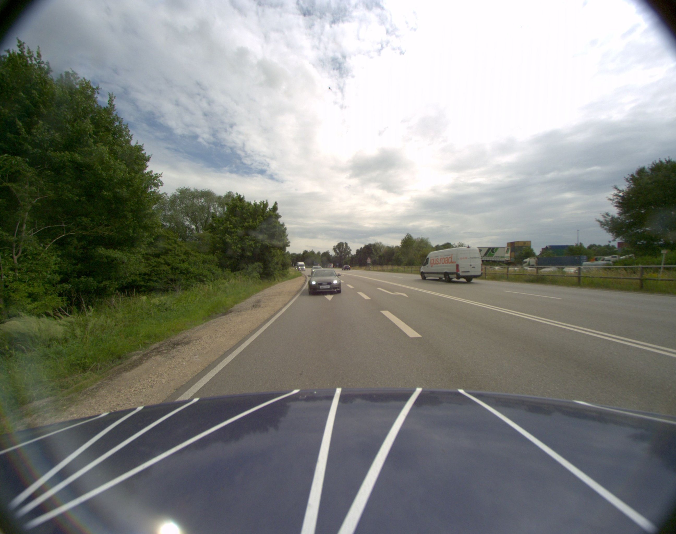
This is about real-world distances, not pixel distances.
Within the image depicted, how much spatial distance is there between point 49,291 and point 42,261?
0.93m

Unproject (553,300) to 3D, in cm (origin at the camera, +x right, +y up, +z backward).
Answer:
(878, -125, -974)

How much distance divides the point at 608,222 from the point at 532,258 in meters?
44.8

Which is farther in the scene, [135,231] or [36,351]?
[135,231]

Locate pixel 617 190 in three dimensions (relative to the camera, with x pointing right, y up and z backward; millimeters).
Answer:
(35076, 9998, -29882)

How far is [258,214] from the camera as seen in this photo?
89.0ft

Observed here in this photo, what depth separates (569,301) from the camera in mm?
9322

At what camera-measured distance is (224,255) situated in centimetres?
2418

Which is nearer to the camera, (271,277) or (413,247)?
(271,277)

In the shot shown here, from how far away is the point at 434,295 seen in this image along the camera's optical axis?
12283 mm

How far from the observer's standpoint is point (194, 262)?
1823cm

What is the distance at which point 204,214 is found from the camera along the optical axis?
32930mm

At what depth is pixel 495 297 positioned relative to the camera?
1089cm

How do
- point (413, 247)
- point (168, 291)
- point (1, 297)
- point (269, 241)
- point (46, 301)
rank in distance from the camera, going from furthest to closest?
point (413, 247), point (269, 241), point (168, 291), point (46, 301), point (1, 297)

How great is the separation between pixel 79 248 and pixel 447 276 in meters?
20.2

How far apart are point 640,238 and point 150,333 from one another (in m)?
43.7

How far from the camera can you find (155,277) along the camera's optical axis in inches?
581

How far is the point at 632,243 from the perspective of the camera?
27028 mm

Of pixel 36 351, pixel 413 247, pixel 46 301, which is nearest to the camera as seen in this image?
pixel 36 351

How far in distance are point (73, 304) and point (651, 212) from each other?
47.5 meters

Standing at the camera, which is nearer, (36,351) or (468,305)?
(36,351)

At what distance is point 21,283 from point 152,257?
11.2m

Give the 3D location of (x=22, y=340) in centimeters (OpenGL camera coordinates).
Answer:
(-583, -130, -437)
